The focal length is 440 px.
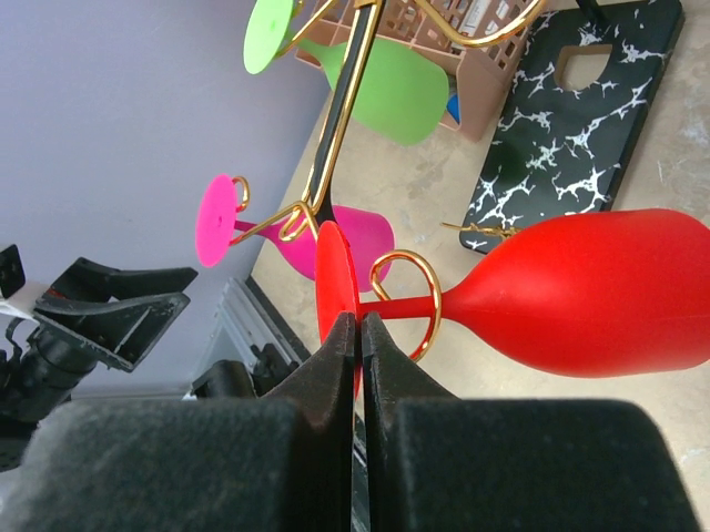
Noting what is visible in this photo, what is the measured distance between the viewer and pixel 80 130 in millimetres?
608

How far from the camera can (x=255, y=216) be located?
2.747 feet

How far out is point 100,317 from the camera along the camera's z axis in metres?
0.39

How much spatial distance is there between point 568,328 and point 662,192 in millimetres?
304

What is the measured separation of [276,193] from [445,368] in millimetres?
495

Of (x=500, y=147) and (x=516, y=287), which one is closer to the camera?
(x=516, y=287)

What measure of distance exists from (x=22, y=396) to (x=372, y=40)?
45.0 centimetres

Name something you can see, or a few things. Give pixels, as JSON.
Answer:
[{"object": "wine glass rack", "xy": [346, 100]}]

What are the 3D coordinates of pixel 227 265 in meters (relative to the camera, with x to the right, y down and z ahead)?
(-0.267, -0.013, 0.865)

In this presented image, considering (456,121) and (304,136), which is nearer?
(456,121)

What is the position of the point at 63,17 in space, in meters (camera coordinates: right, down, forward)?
(-0.374, -0.319, 0.539)

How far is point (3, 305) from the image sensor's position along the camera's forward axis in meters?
0.37

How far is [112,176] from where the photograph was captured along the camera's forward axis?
2.174 feet

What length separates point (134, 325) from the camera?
39.8cm

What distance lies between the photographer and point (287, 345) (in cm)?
72.5

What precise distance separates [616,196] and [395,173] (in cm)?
28.8

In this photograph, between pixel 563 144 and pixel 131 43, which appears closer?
pixel 563 144

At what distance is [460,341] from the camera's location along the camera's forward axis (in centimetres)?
50.0
